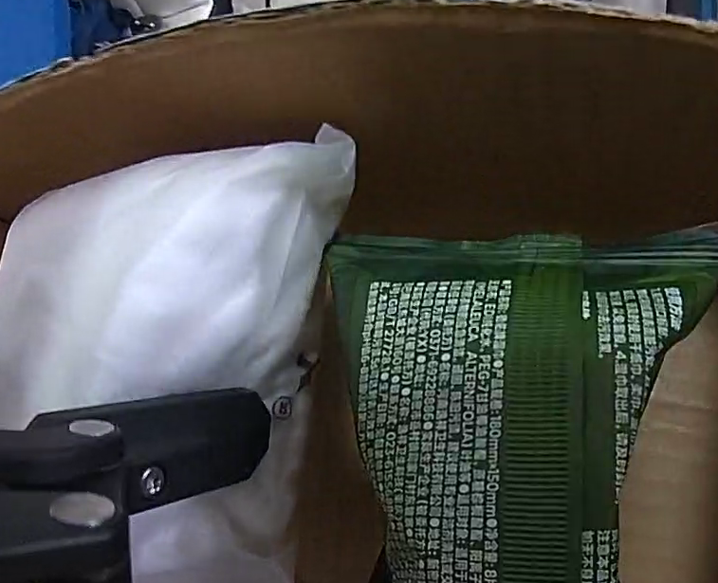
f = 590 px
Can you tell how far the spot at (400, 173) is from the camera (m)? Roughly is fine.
Somewhere near 0.14 metres.
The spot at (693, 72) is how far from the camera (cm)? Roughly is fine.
Estimated at 8 centimetres.
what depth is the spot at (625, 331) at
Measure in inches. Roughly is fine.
3 inches from the camera.
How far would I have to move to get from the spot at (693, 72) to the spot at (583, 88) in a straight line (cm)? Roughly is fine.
approx 2 centimetres
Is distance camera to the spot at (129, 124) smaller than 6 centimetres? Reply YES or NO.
NO
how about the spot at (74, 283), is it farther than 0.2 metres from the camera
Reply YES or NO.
NO
